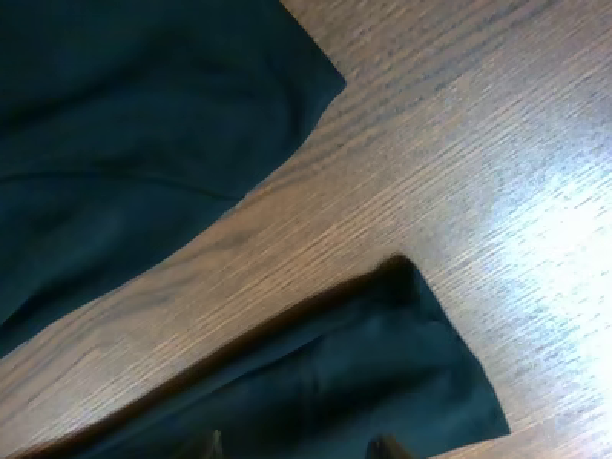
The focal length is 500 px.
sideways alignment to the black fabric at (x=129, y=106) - Left 7cm
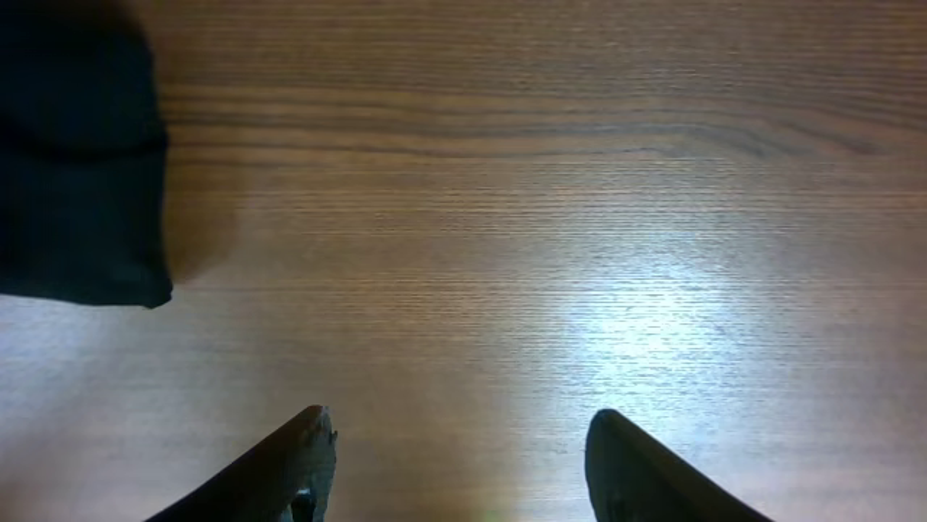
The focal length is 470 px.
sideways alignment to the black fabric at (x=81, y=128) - Left 18cm
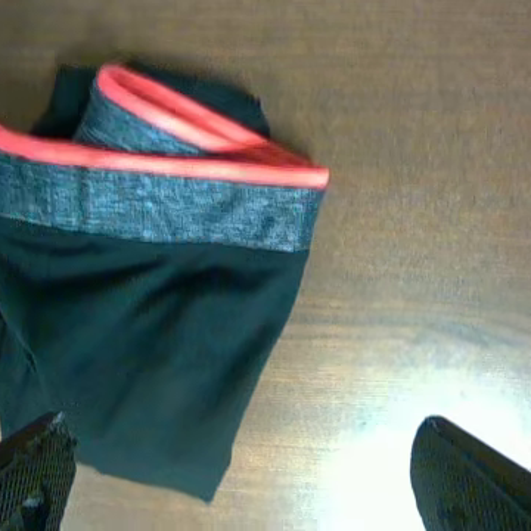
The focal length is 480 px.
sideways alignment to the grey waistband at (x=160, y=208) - Left 5cm
